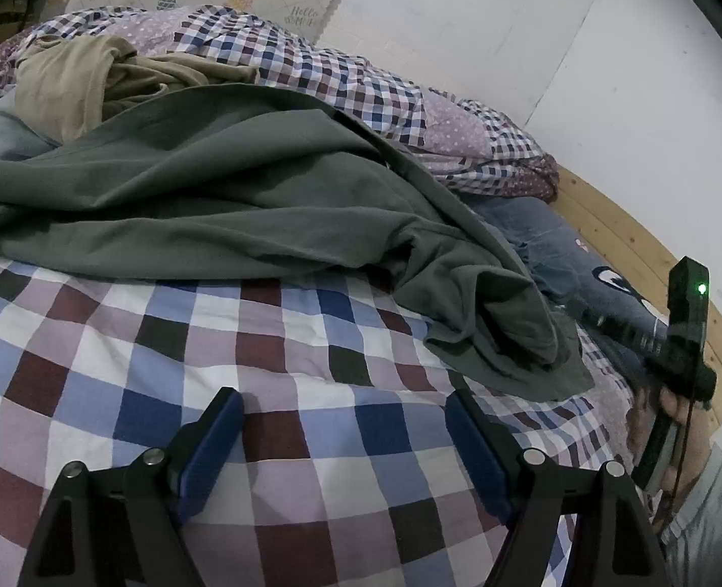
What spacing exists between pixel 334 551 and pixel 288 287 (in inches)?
6.11

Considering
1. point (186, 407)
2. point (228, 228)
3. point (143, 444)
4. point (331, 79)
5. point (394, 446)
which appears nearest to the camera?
point (143, 444)

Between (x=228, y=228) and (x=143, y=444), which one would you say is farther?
(x=228, y=228)

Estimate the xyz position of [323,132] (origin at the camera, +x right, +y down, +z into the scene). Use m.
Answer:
(-0.028, -0.126, 0.220)

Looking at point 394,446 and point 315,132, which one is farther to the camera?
point 315,132

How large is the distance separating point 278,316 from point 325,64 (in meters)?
0.70

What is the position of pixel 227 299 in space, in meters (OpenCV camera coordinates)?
(-0.074, 0.003, 0.163)

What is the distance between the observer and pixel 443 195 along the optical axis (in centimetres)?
24.8

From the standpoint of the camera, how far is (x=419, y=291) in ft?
0.77

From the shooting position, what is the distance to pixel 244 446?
0.311 ft

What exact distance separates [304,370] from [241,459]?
6.7cm

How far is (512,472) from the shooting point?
0.213ft

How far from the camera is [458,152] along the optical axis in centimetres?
78.6

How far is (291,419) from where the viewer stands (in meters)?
0.11

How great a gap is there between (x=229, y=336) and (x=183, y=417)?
56mm

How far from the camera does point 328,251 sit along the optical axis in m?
0.19

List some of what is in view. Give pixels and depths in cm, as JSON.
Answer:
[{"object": "green garment", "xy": [226, 198], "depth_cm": 19.2}, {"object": "checked quilt", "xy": [156, 365], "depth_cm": 10.7}]

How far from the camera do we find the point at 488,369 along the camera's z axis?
0.24 meters
